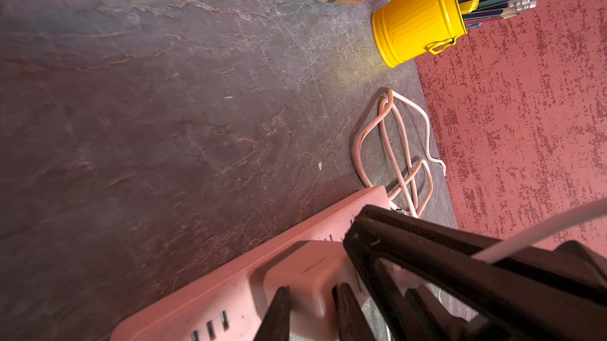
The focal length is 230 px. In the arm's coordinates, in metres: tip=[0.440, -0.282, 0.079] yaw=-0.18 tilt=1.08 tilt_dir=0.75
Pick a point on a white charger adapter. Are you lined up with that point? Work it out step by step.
White charger adapter: pixel (308, 274)
Where the gripper would land, going straight down: (314, 296)
Error right in the image ≈ -0.002 m
Error up in the image ≈ 0.008 m
Image right, in the arm's axes = (cos(yaw), sin(yaw)) = (cos(-0.18), sin(-0.18)) = (0.984, -0.179)
Image up, in the arm's axes = (-sin(yaw), cos(yaw)) = (0.179, 0.984)
Move = error right × image right + error up × image up = -0.002 × (0.984, -0.179) + 0.008 × (0.179, 0.984) = (-0.001, 0.008) m
Target = tip + move = (0.440, -0.282) + (-0.001, 0.008) = (0.439, -0.274) m
Length of the move = √((-0.001)² + 0.008²) = 0.008 m
Lined up (within 0.02 m)? 0.008 < 0.02, so yes
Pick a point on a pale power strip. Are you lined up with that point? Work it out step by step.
Pale power strip: pixel (185, 317)
Where the gripper would land, going straight down: (314, 296)
Error right in the image ≈ -0.034 m
Error up in the image ≈ -0.007 m
Image right, in the arm's axes = (cos(yaw), sin(yaw)) = (cos(-0.18), sin(-0.18)) = (0.984, -0.179)
Image up, in the arm's axes = (-sin(yaw), cos(yaw)) = (0.179, 0.984)
Move = error right × image right + error up × image up = -0.034 × (0.984, -0.179) + (-0.007) × (0.179, 0.984) = (-0.035, -0.001) m
Target = tip + move = (0.440, -0.282) + (-0.035, -0.001) = (0.405, -0.283) m
Length of the move = √((-0.035)² + (-0.001)²) = 0.035 m
Lined up (within 0.02 m)? 0.035 ≥ 0.02, so no
